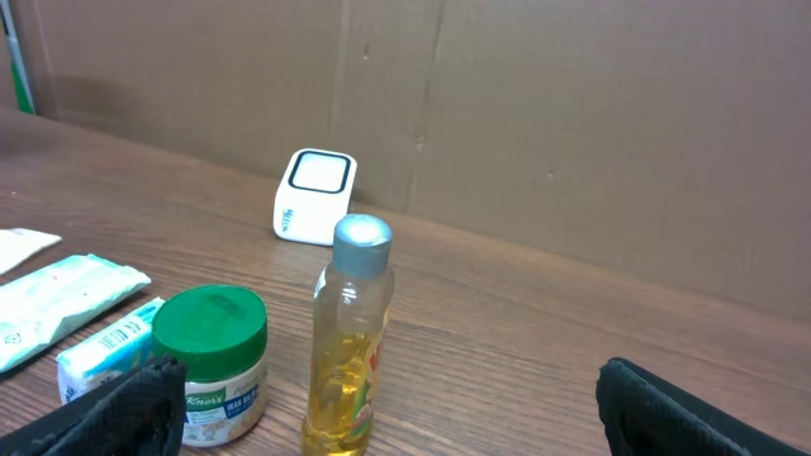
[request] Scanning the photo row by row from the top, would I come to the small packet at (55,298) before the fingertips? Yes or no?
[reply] Yes
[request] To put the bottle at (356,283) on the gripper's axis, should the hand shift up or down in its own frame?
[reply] down
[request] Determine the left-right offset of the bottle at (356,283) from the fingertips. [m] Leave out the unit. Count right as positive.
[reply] -0.024
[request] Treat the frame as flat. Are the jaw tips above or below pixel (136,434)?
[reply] Above
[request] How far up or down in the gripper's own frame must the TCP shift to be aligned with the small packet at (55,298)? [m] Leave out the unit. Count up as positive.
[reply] -0.118
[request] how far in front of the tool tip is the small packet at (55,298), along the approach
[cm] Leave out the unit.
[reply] 20.0
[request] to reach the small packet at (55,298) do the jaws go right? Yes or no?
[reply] No
